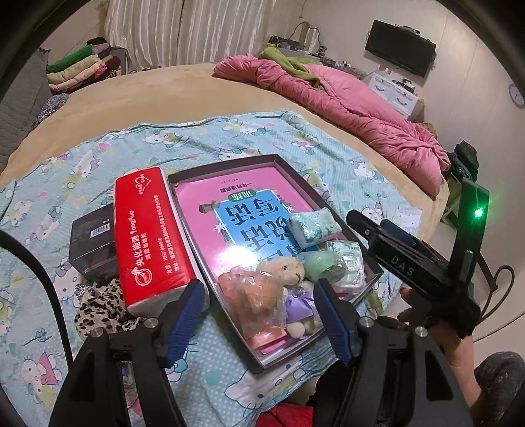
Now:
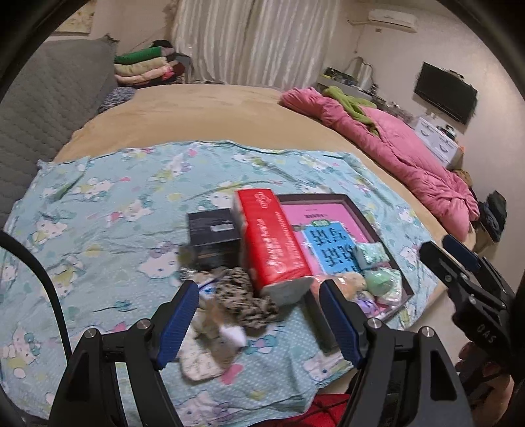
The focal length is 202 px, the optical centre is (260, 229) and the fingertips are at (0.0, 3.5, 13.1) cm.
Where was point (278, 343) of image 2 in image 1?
[188, 368]
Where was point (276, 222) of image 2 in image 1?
[154, 210]
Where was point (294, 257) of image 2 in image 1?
[166, 258]
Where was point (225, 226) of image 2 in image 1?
[103, 228]
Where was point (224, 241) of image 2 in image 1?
[98, 248]
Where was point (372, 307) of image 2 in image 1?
[315, 307]
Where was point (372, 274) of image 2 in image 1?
[314, 256]
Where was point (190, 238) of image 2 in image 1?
[71, 251]
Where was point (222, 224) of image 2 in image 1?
[102, 225]
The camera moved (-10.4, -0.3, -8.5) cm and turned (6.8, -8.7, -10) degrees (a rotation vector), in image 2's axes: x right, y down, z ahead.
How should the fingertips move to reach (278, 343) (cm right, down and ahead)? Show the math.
Match in image 1: (188, 368)
Lens distortion: too large to triangulate
Depth by eye ≈ 24.9 cm
Right of the camera ≈ 2.5 cm
Down from the camera ≈ 15.9 cm
Offset = (right, down, depth) − fingertips = (2.5, 15.9, 24.9) − (0.0, 3.5, 13.1) = (2.5, 12.4, 11.8) cm
Between the fingers? no
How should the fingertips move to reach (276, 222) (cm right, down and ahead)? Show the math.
Match in image 1: (154, 210)
Lens distortion: too large to triangulate
Depth by eye ≈ 29.1 cm
Right of the camera = (x − centre x) × depth ÷ focal length = (276 − 260) × 29.1 ÷ 202 = 2.3 cm
Down from the camera = (y − centre y) × depth ÷ focal length = (222 − 229) × 29.1 ÷ 202 = -1.0 cm
Offset = (right, down, depth) − fingertips = (2.3, -1.0, 29.1) − (0.0, 3.5, 13.1) = (2.3, -4.5, 16.0) cm
Between the fingers? no
